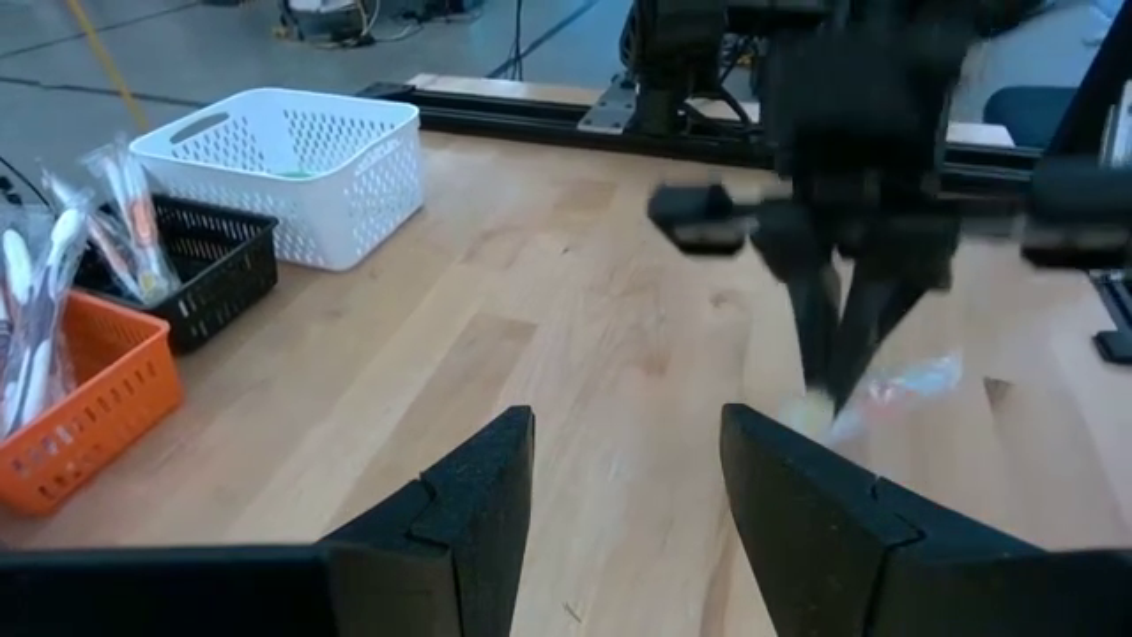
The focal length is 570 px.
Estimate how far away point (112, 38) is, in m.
4.162
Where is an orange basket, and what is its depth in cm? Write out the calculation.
Pixel: (61, 450)
Edge pixels: (48, 511), (142, 313)
Size in pixels = √((142 − 48)² + (511 − 313)²) = 219 px
Actual size ≈ 11.0 cm
Distance from the camera = focal length × actual size / size in pixels = 570 × 11.0 / 219 = 28.6 cm
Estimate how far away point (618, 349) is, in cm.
37.6
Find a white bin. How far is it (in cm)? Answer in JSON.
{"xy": [296, 156], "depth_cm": 56.2}
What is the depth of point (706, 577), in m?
0.260
